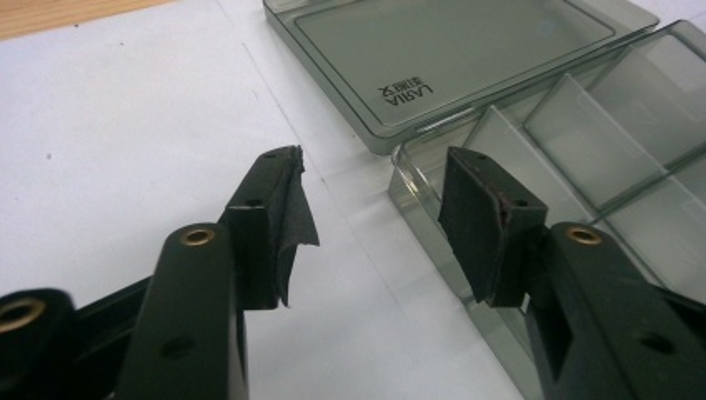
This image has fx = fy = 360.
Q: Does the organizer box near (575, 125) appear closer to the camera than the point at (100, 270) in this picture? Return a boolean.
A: false
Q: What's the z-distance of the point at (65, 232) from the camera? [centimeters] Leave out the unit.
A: 15.7
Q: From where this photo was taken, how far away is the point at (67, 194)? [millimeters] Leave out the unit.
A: 164
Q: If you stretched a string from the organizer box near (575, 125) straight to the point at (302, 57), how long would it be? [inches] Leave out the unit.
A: 5.9
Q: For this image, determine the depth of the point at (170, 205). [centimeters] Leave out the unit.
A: 16.7
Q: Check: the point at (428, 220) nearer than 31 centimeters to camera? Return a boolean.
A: true
